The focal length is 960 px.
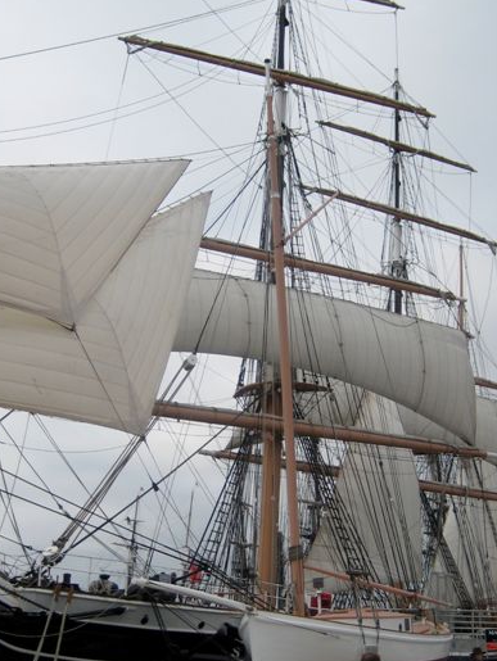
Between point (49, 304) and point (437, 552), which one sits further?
point (437, 552)

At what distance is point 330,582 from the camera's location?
31.0m

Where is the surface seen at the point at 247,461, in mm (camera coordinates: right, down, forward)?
(-39, 3900, 28560)

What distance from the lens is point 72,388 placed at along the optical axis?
43.1ft

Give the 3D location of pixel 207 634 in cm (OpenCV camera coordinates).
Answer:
(-65, 481, 1507)

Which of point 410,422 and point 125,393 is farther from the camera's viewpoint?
point 410,422

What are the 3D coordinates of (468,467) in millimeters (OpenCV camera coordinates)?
(10116, 6332, 44158)

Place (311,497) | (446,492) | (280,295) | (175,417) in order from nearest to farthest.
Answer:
(280,295), (175,417), (311,497), (446,492)

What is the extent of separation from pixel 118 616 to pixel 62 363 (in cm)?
392

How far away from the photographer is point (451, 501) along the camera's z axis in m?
47.6

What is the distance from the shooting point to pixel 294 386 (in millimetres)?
29657

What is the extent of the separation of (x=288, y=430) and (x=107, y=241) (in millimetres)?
4379

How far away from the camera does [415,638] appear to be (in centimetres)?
1636

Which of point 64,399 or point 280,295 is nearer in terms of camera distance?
point 64,399

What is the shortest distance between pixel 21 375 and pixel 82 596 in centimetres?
346

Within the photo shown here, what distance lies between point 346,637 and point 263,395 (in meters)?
12.2

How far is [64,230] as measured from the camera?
44.9 ft

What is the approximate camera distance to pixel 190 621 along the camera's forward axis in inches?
600

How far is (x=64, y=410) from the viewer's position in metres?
13.0

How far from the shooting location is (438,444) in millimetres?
39995

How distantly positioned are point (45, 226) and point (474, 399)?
2851 cm

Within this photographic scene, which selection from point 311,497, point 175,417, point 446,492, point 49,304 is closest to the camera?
point 49,304

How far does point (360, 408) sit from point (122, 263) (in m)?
27.0
